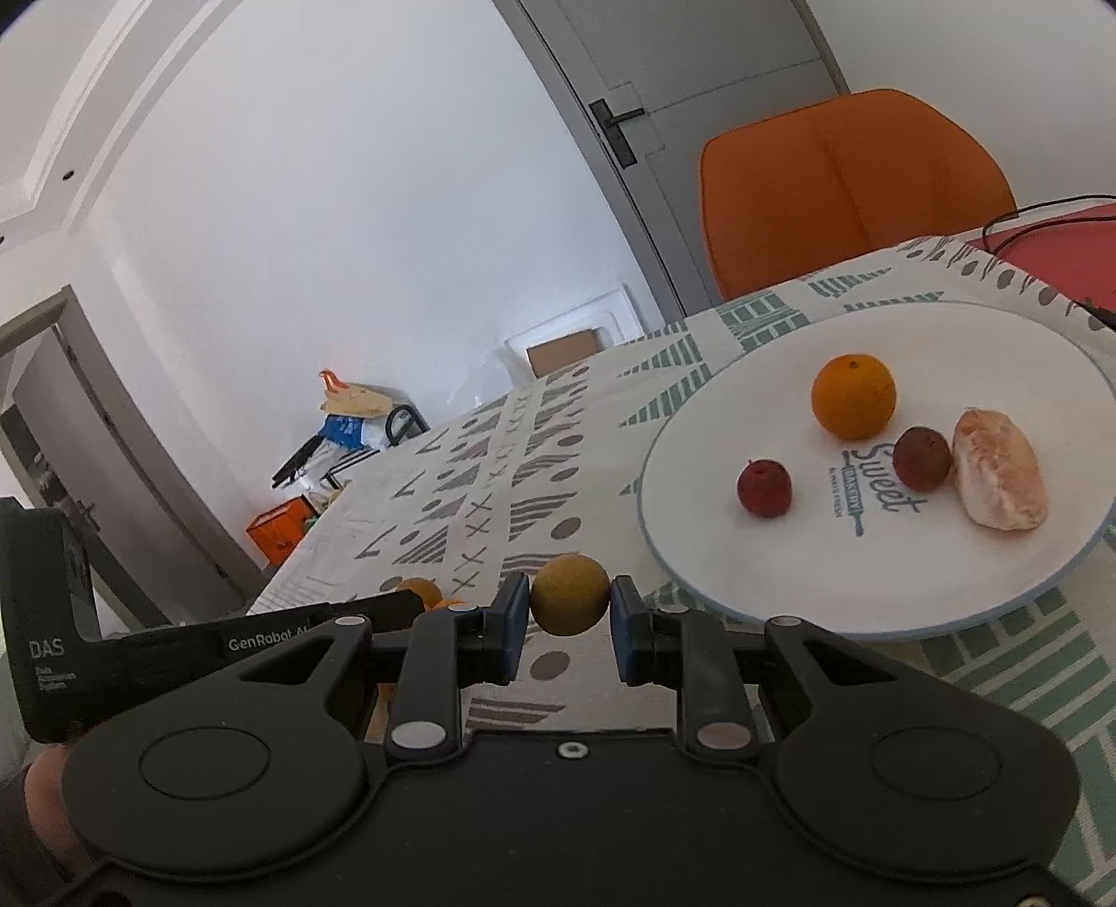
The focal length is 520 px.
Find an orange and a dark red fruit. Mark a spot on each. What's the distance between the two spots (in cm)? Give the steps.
Orange: pixel (854, 388), depth ≈ 20.5 cm
Dark red fruit: pixel (765, 483), depth ≈ 20.7 cm
Offset across the image ≈ 6.0 cm
Depth offset = 20.7 − 20.5 = 0.2 cm
Straight-line distance = √(offset across the image² + depth offset²) = √(6.0² + 0.2²) = 6.0 cm
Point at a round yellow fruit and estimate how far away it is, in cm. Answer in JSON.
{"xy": [571, 587], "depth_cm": 12.6}
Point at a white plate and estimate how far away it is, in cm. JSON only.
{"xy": [905, 568], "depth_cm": 15.5}
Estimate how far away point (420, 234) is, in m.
1.62
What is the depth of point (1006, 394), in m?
0.17
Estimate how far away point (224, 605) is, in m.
2.38
